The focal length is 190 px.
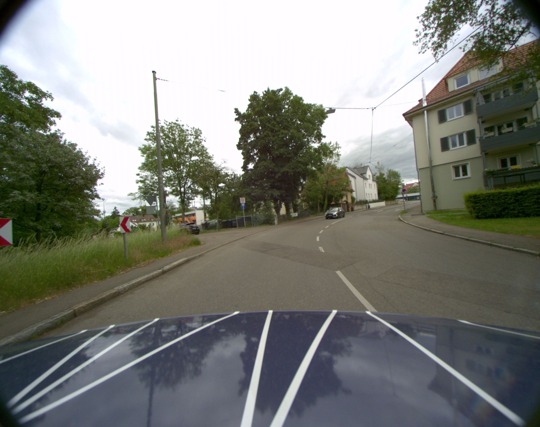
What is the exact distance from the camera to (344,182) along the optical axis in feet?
120

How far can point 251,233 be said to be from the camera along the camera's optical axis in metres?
14.3

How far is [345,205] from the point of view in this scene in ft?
136

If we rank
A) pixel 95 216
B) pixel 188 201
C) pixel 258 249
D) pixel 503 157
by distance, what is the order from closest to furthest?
1. pixel 258 249
2. pixel 95 216
3. pixel 503 157
4. pixel 188 201

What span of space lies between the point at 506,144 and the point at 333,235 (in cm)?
1685

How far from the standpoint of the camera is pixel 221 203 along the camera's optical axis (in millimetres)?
36346

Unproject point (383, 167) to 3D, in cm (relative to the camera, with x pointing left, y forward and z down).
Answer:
(-3949, 6676, -1691)

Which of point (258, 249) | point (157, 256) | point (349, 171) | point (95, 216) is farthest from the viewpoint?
point (349, 171)

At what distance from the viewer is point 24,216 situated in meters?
9.00

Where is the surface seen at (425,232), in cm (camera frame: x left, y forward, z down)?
(-901, 1107, 100)

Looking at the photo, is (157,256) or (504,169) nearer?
(157,256)

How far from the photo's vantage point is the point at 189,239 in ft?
32.0

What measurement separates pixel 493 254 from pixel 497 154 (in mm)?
18035

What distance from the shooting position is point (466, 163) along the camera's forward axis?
59.9 feet

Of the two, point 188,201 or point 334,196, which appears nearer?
point 188,201

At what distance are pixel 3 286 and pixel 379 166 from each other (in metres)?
78.1

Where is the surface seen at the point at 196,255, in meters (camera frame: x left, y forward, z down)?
(2.90, 7.39, 1.57)

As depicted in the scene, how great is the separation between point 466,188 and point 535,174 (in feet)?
20.5

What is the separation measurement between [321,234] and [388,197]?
62136 millimetres

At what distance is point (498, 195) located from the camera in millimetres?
10888

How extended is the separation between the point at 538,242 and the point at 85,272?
14.3 m

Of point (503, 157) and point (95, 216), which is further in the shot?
point (503, 157)

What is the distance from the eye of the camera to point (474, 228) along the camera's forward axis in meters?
10.1
